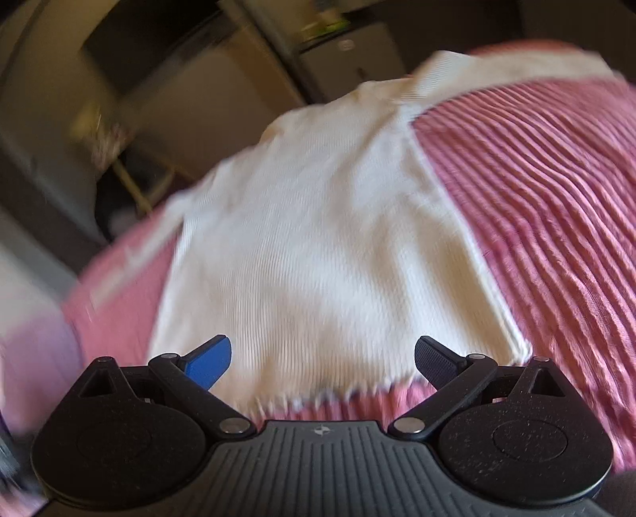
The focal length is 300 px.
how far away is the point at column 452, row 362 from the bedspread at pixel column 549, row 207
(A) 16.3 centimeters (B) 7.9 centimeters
A
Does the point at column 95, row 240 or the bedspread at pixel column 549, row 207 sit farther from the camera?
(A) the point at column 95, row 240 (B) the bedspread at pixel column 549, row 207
A
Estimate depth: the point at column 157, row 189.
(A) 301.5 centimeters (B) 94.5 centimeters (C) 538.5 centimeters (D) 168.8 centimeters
D
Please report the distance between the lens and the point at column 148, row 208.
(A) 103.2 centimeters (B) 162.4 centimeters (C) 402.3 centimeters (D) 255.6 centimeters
B
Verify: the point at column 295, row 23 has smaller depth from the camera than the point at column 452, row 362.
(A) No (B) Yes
A
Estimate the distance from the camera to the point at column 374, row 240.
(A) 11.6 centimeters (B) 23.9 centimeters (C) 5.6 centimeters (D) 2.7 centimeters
B
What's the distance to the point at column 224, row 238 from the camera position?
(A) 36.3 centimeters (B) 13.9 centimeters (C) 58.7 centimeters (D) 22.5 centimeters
A
